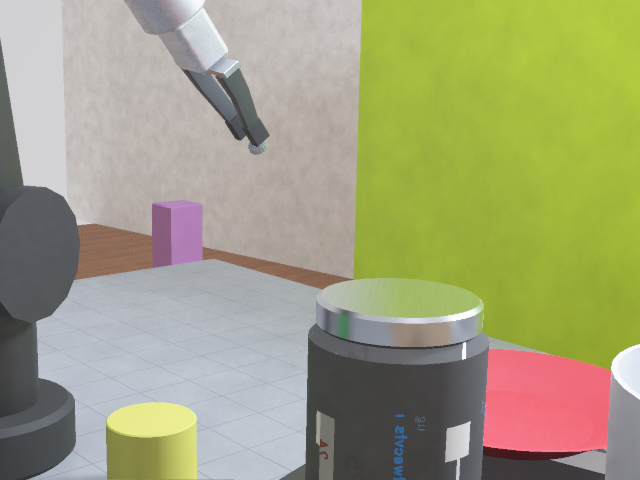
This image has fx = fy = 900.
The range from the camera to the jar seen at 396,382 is forty centimetres.
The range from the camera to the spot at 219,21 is four hundred thirty-five centimetres.
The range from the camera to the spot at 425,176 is one hundred twenty-three centimetres.
